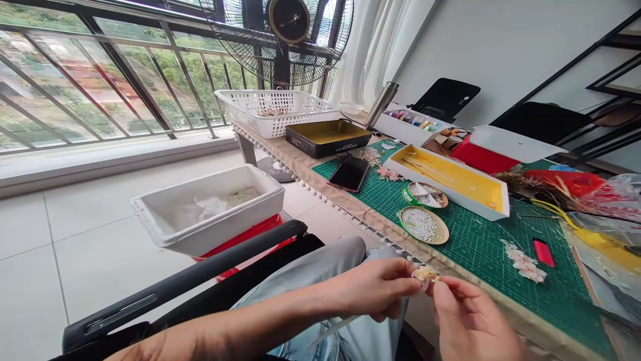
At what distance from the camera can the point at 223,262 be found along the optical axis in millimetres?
309

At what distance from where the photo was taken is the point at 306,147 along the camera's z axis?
435mm

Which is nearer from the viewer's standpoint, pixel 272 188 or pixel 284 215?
pixel 272 188

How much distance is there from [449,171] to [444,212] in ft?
0.818

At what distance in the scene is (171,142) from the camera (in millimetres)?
1311

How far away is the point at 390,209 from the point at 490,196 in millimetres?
364

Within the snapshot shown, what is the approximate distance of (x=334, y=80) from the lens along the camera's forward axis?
173.5 centimetres

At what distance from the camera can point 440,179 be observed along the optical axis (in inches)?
19.21

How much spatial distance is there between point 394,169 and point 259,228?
510 mm

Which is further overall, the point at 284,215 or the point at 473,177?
the point at 284,215

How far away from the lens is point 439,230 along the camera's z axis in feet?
1.093

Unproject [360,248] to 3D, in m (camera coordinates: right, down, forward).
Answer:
(0.110, 0.284, 0.501)

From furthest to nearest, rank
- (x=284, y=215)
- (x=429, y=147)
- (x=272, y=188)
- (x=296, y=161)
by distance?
(x=284, y=215), (x=429, y=147), (x=272, y=188), (x=296, y=161)

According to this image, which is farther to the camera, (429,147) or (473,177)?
(429,147)

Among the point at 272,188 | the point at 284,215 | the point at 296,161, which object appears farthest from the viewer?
the point at 284,215

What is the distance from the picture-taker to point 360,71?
5.243 feet

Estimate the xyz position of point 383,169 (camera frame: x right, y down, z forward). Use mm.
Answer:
(163, -42, 442)

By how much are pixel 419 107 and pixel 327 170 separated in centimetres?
209.4

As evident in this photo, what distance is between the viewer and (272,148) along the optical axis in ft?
1.535

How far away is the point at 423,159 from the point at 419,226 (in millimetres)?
367

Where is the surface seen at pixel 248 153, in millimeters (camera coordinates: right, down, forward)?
(-340, -163, 696)

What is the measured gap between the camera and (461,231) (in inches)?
13.61

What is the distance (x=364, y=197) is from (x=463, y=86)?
2.104m
